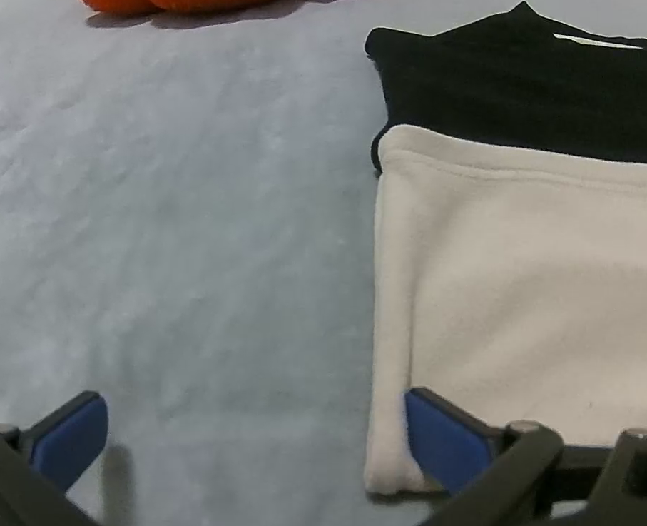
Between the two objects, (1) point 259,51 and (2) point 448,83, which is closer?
(2) point 448,83

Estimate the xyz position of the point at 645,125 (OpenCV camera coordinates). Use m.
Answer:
(0.179, -0.075, 0.247)

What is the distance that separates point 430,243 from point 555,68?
0.601 feet

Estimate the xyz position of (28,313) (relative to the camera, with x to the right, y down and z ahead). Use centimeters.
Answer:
(-12.3, 2.1, 19.8)

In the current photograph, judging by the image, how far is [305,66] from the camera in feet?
1.113

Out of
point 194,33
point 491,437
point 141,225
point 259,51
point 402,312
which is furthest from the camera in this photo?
point 194,33

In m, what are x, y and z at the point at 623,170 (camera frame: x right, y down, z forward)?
(0.141, -0.043, 0.217)

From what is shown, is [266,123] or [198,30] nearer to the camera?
[266,123]

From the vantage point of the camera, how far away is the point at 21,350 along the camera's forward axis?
0.606ft

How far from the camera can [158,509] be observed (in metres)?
0.139

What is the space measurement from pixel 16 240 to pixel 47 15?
1.588ft

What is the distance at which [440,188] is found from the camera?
0.208 metres

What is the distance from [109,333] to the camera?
188 millimetres

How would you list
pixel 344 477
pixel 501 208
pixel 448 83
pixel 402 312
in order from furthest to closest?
pixel 448 83 → pixel 501 208 → pixel 402 312 → pixel 344 477

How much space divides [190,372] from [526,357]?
113 mm

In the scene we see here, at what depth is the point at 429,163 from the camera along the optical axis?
0.212 metres

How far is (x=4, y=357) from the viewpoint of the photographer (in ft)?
0.599

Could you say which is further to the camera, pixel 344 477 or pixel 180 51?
pixel 180 51

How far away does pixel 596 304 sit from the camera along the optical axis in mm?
179

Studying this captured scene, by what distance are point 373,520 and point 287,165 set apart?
0.174 meters

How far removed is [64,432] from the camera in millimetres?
105

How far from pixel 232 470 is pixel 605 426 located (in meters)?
0.117

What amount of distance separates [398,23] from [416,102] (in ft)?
0.558
